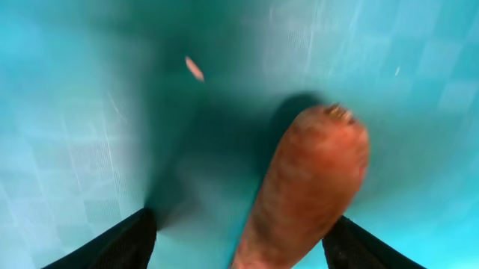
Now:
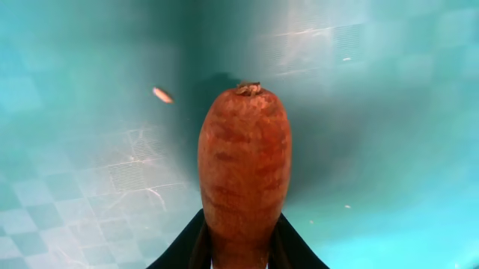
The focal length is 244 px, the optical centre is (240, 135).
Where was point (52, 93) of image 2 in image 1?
[51, 34]
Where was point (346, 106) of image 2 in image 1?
[384, 119]
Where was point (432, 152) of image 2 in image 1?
[449, 180]
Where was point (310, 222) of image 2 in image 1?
hidden
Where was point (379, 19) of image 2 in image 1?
[446, 31]
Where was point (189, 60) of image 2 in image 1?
[233, 30]
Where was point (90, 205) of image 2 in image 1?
[73, 180]
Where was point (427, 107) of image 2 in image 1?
[459, 136]
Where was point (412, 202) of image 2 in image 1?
[415, 227]
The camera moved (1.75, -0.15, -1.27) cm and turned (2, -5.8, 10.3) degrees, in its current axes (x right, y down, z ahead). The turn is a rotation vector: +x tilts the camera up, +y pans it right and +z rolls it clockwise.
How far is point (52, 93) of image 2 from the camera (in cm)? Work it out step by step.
Same point in image 1: (51, 34)
Lens distortion: small
With the camera's turn undone = (51, 34) rotated by (-2, 5.8, -10.3) degrees = (77, 81)
Disparity in x = 77 − 52 = 25 px
Pixels from centre = 77 − 240 = -163 px
Depth = (focal length × move right − pixels from centre × move ahead) ÷ disparity = (244 × 1.75 − (-163) × (-1.27)) ÷ 25 = (427 − 207.01) ÷ 25 = 219.99 ÷ 25 = 8.8 cm
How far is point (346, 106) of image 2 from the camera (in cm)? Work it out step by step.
Same point in image 1: (384, 119)
Lens distortion: small
With the camera's turn undone = (384, 119) rotated by (-2, 5.8, -10.3) degrees = (414, 97)
Disparity in x = 414 − 346 = 68 px
Pixels from centre = 414 − 240 = 174 px
Depth = (focal length × move right − pixels from centre × move ahead) ÷ disparity = (244 × 1.75 − 174 × (-1.27)) ÷ 68 = (427 − (-220.98)) ÷ 68 = 647.98 ÷ 68 = 9.5 cm
